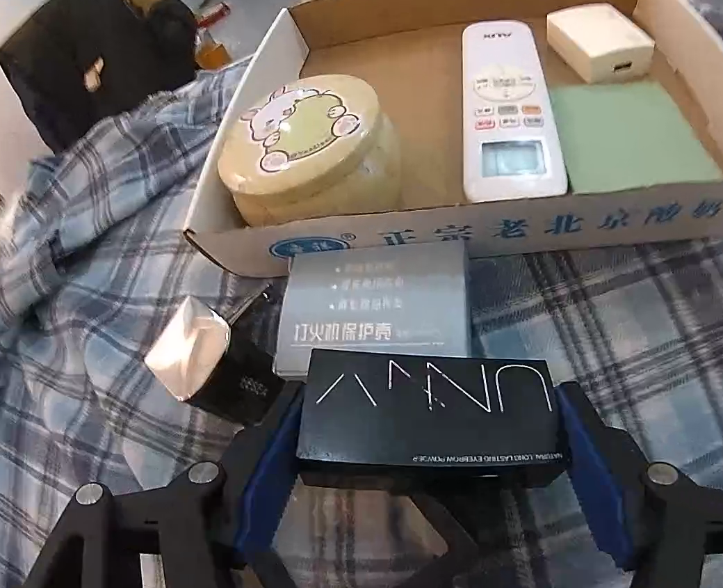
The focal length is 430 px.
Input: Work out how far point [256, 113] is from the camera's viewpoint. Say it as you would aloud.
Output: six inches
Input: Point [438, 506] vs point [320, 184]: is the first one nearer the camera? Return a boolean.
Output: true
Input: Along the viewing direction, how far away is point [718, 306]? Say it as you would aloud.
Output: five inches
